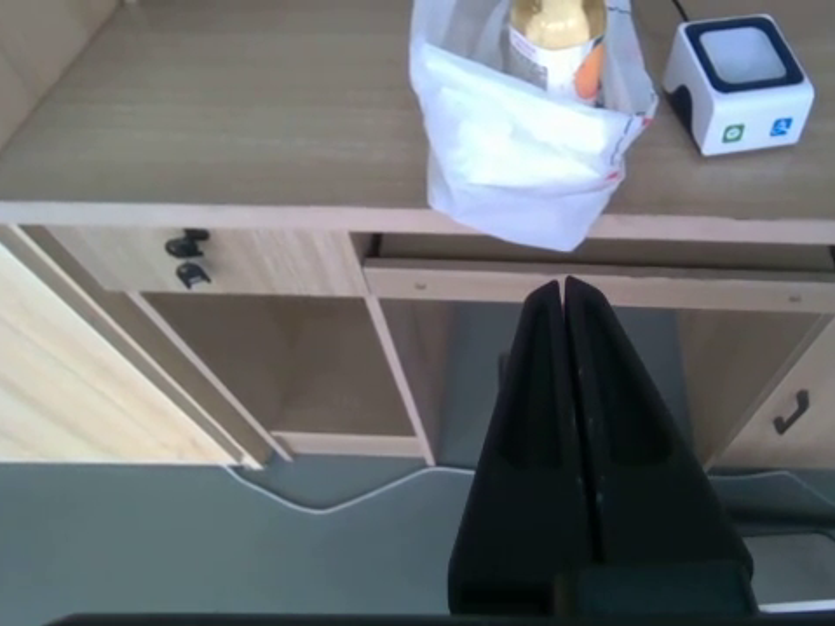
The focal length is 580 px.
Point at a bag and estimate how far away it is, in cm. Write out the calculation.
Position in the image: (515, 121)
Edges: (424, 125), (645, 125)
Apparent size = 645 - 424 = 221 px
Actual size ≈ 16.6 cm
Depth = focal length × actual size / apparent size = 580 × 16.6 / 221 = 43.6 cm
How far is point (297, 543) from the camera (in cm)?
105.9
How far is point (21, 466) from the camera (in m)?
1.158
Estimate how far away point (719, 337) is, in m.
1.017
